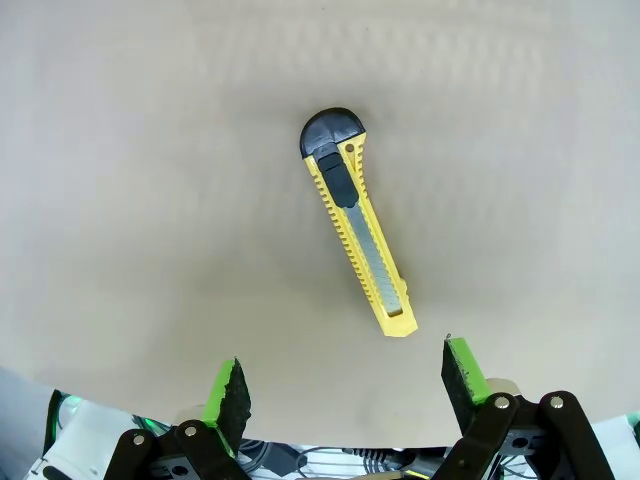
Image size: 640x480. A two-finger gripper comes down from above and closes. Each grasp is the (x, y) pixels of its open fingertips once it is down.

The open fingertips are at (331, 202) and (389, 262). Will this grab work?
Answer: No

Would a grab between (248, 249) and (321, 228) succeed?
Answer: No

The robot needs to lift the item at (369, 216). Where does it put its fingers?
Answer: [[322, 242], [399, 221]]

